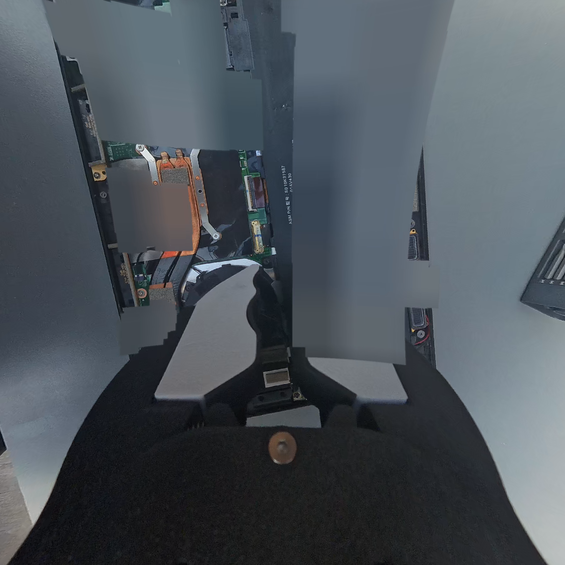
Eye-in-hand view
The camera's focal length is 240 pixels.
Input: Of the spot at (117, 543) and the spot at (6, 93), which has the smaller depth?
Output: spot at (117, 543)
